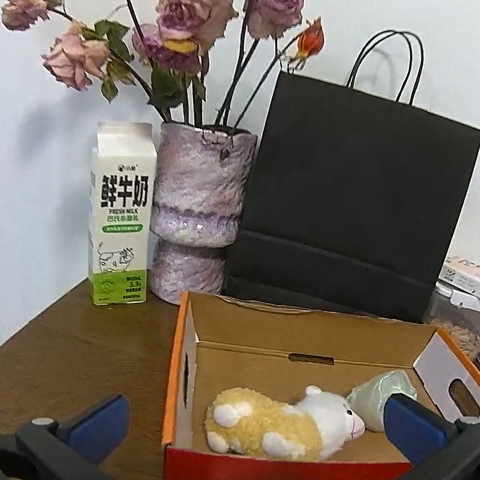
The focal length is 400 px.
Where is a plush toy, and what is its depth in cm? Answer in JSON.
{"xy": [245, 421], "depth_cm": 30.6}
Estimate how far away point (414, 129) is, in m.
0.404
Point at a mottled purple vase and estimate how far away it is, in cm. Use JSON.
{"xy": [203, 167], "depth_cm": 45.0}
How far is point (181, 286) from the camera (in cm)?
53.1
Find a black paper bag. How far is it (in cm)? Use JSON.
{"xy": [358, 184], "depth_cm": 44.3}
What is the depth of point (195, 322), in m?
0.454
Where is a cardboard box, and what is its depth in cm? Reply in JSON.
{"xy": [269, 349], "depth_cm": 47.9}
